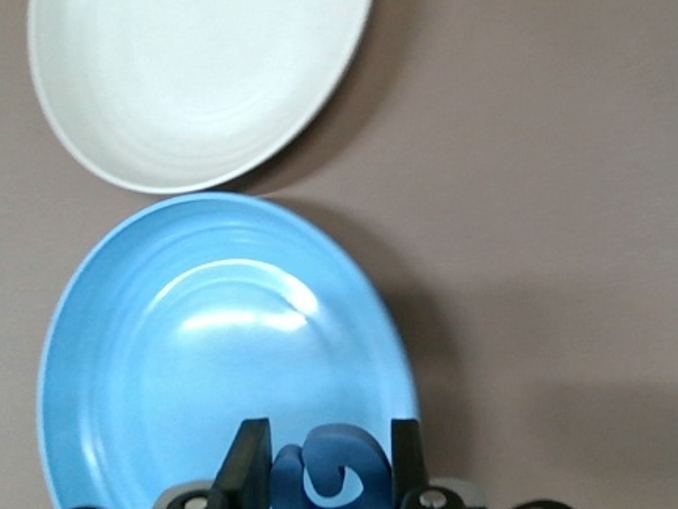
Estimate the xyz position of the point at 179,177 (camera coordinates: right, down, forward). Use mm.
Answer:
(-74, -36, 286)

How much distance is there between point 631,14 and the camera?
22.0 centimetres

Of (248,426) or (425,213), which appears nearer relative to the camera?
(248,426)

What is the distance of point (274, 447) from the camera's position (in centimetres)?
28.1

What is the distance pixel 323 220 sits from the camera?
27.5 cm

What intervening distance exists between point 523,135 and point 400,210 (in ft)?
0.196

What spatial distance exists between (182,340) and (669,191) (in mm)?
227

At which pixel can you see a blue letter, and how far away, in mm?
(329, 483), 142 mm

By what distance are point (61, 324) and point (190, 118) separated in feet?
0.397

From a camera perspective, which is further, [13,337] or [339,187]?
[13,337]

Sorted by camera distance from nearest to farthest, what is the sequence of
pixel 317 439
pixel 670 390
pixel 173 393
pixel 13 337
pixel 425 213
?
1. pixel 317 439
2. pixel 670 390
3. pixel 425 213
4. pixel 173 393
5. pixel 13 337

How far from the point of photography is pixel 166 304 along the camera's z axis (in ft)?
1.007

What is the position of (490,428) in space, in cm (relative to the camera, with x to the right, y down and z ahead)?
(6.1, 6.9, 24.1)

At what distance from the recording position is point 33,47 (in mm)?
321

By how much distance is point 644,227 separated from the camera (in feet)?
0.715

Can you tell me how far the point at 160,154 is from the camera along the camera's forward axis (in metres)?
0.305

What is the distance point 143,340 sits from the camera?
1.026 ft

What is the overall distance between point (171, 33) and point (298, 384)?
0.618ft
